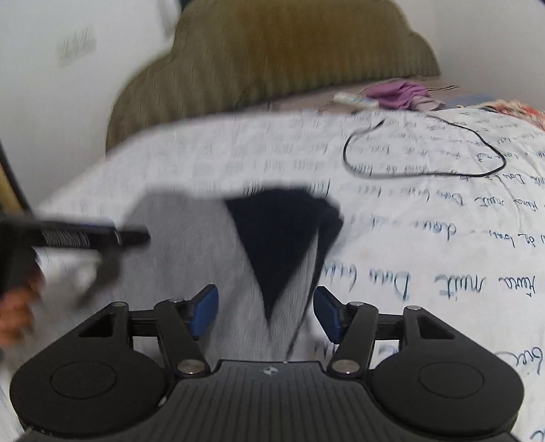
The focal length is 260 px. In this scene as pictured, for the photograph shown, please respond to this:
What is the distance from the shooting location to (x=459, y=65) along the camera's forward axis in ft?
4.186

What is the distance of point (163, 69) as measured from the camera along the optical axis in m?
0.825

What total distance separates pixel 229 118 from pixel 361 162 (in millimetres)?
444

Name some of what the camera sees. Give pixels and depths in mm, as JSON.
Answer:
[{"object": "dark navy sock", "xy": [273, 239], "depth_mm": 185}]

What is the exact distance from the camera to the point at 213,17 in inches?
31.34

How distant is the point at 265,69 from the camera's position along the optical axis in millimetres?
996

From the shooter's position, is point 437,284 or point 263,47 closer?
point 437,284

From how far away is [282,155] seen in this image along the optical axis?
416 millimetres

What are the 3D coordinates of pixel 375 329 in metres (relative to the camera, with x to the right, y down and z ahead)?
(0.033, 0.034, 0.075)

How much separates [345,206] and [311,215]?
3.72 inches

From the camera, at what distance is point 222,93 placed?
38.20 inches

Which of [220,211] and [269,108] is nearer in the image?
[220,211]

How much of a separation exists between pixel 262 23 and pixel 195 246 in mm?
1096

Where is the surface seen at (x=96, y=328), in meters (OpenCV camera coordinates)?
(-0.059, 0.036, 0.069)

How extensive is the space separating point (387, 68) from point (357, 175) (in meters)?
1.362

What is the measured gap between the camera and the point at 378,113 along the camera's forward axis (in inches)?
20.97

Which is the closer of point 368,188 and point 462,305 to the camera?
point 462,305

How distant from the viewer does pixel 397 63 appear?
4.131 ft
